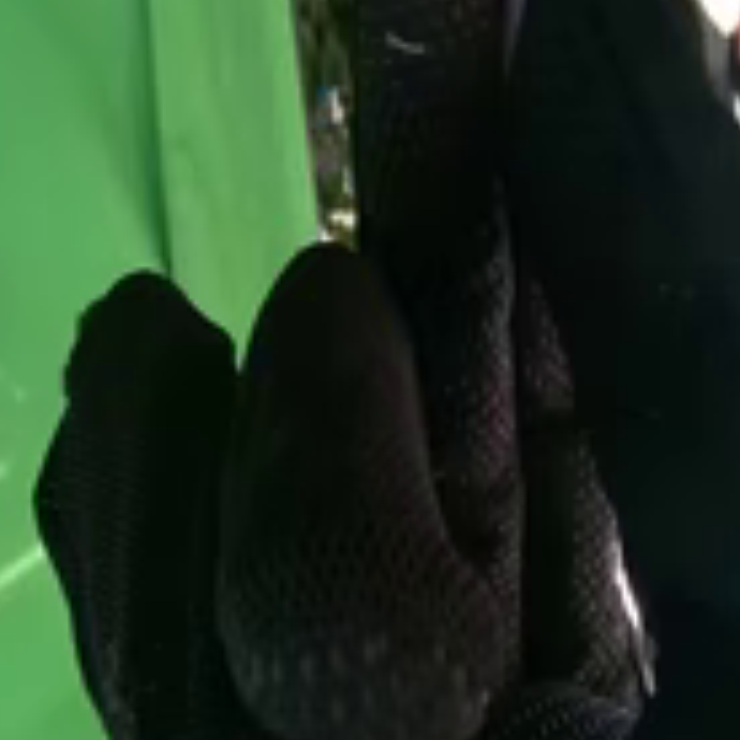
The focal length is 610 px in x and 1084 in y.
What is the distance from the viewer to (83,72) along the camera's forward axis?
1.048 m

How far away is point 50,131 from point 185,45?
256 mm

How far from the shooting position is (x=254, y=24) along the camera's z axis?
118.9 centimetres

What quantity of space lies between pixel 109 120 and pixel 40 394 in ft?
0.975

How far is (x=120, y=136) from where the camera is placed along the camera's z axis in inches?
43.00

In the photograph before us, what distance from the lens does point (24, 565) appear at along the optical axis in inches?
40.41

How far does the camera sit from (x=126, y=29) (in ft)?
3.581

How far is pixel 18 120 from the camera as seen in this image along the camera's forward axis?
3.252ft

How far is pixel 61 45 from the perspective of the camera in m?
1.025

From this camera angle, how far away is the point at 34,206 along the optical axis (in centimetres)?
101.3

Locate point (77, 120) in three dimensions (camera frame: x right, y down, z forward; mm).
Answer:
(-513, -246, 1047)

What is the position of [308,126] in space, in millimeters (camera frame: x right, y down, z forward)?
(-132, -293, 1283)

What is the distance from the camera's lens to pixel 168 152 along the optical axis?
3.750 ft

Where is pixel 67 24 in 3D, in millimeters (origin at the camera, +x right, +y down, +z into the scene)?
(-524, -337, 1028)
